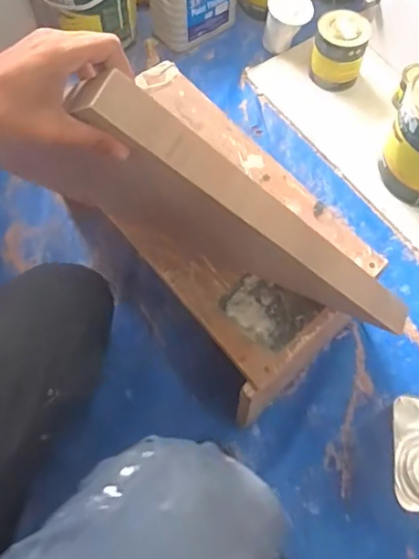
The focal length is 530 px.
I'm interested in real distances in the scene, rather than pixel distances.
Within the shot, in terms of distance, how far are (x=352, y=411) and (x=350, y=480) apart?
9.1 cm

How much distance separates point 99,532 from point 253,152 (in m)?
0.54

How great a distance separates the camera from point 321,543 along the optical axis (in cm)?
76.6

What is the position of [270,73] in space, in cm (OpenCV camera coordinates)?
(13.0, -43.6, 104.9)

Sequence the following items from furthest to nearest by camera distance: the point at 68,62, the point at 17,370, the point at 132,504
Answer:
the point at 17,370, the point at 68,62, the point at 132,504

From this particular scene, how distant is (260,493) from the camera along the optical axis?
14.00 inches

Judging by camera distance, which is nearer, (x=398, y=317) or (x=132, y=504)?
(x=132, y=504)

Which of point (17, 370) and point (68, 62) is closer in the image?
point (68, 62)

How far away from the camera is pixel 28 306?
2.114 feet

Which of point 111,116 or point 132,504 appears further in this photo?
point 111,116

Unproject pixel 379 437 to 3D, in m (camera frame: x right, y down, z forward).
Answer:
(0.249, 0.216, 0.815)

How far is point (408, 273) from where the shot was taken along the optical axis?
0.89 meters

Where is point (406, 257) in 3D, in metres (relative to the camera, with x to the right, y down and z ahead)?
(0.341, -0.045, 0.902)

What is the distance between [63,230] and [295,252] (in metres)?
0.54

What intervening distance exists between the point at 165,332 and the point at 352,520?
1.184 feet

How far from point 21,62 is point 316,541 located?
2.237 feet

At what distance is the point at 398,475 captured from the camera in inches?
22.57

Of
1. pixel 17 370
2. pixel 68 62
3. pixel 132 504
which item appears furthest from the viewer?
pixel 17 370

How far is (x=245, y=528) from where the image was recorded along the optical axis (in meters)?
0.32

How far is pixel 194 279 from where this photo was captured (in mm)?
665

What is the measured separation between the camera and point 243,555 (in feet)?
1.01

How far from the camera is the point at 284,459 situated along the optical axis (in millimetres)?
797

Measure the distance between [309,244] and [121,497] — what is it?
0.29 meters
